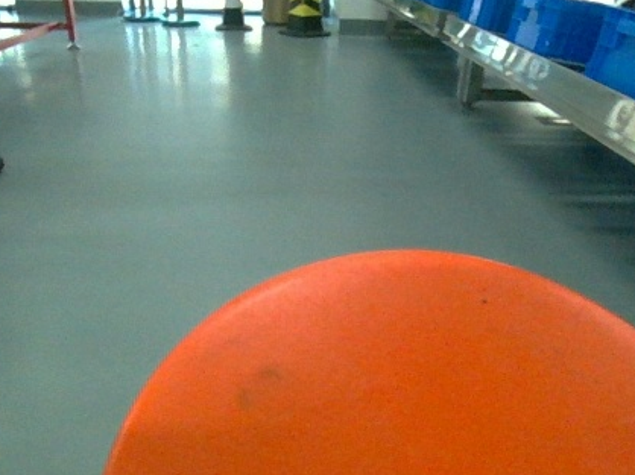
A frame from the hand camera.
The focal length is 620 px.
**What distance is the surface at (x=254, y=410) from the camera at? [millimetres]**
78mm.

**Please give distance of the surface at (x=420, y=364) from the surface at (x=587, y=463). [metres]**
0.024m.

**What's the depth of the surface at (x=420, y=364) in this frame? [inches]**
3.2in.

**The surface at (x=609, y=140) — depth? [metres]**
1.308m.

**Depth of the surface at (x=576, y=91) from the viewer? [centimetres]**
145.2cm.

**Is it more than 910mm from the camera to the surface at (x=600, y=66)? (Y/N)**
Y.

